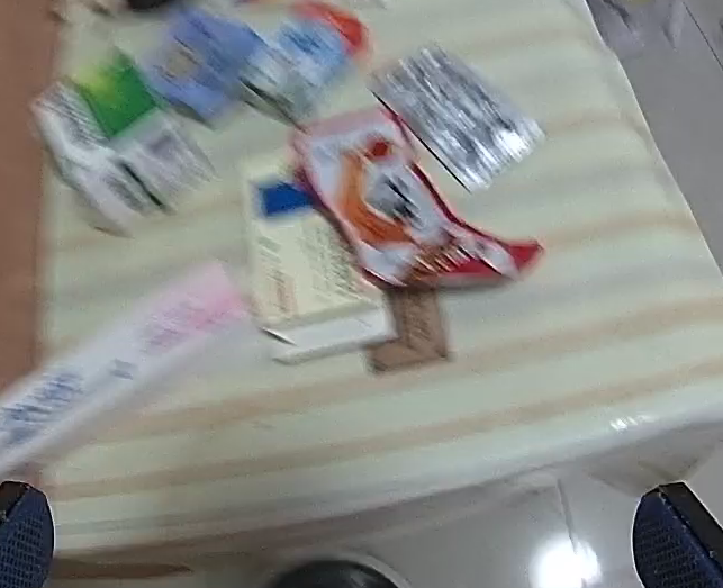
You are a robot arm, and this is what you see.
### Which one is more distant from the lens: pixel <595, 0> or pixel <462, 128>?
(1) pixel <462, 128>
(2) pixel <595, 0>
2

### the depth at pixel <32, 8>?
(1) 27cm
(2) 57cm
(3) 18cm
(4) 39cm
2

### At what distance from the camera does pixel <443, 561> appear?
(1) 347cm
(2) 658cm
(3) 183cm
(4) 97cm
4

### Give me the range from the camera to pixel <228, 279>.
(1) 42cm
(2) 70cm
1

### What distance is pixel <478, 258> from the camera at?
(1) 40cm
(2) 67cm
1

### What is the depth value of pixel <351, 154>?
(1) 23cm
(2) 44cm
2

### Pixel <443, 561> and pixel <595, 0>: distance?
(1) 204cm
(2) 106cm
2

